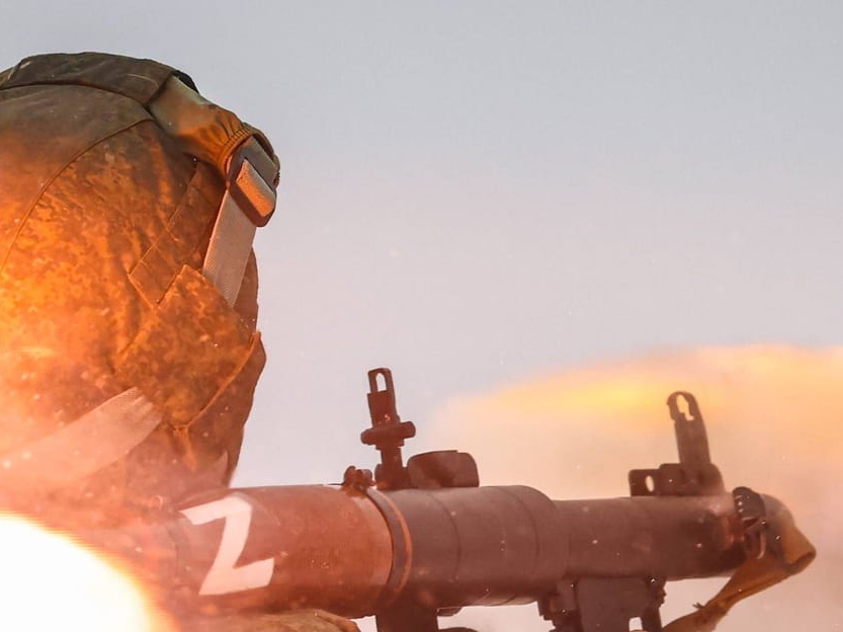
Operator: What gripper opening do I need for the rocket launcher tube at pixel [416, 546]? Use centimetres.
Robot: 7 centimetres
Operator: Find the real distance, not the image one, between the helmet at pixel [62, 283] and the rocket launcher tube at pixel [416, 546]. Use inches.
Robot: 14 inches
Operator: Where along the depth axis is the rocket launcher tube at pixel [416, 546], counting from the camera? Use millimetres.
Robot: 1727 millimetres
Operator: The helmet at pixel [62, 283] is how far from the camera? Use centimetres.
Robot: 147 centimetres
